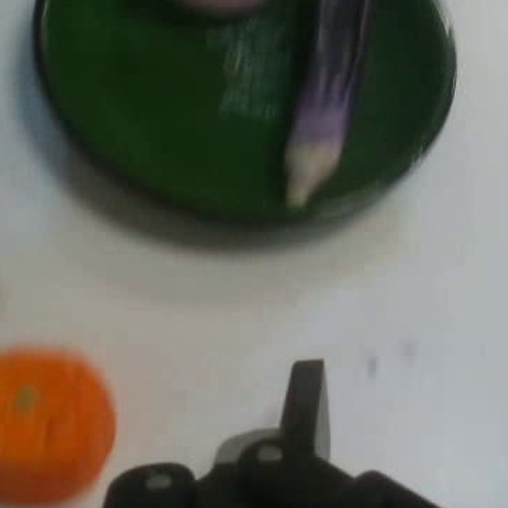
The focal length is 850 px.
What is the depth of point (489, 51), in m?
0.52
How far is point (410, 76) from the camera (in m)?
0.48
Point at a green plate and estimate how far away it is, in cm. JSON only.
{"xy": [176, 97], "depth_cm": 45.4}
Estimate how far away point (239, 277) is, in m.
0.42
